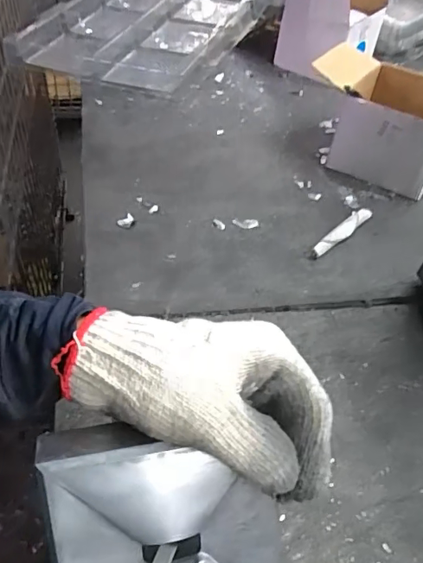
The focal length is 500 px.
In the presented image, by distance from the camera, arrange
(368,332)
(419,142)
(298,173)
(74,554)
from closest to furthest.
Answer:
(74,554)
(368,332)
(419,142)
(298,173)

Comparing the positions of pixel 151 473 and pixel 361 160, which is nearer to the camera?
pixel 151 473

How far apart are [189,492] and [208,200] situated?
41.7cm

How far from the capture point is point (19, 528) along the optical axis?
1.022 m

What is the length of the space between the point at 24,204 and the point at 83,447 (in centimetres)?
154.6

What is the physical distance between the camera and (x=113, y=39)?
0.915 m

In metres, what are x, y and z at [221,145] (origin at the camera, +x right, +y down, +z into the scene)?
(0.013, -0.190, 0.720)

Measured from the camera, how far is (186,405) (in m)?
0.245

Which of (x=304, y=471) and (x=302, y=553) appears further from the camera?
(x=302, y=553)

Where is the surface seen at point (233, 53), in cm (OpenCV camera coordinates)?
(3.9, -41.5, 94.9)

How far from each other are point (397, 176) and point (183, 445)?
20.56 inches

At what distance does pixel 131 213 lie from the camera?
59.7 centimetres

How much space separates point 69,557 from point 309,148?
0.625 metres

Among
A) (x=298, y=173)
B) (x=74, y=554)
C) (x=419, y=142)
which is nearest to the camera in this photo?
(x=74, y=554)

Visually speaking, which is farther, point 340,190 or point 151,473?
point 340,190

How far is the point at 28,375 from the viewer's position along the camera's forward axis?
0.956 ft

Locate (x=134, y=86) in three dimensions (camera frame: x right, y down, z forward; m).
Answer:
(-0.126, -0.313, 0.826)

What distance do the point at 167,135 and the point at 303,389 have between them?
1.822ft

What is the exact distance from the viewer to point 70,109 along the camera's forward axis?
2031mm

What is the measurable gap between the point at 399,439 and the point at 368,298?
15.9 cm

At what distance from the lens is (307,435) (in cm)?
26.3

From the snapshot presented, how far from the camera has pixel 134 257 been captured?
1.786 feet

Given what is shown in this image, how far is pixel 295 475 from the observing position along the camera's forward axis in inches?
10.11
